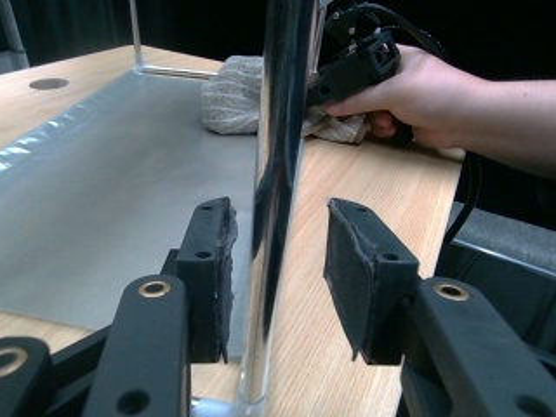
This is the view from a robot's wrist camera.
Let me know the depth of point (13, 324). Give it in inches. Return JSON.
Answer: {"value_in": 7.4}
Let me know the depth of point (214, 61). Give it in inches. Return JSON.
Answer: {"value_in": 25.2}
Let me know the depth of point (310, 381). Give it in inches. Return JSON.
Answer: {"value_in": 7.2}
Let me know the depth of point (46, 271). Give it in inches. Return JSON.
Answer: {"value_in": 8.7}
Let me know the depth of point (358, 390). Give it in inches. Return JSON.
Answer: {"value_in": 7.2}
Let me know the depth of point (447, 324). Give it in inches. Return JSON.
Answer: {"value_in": 2.5}
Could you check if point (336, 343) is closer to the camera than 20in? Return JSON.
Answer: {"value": true}
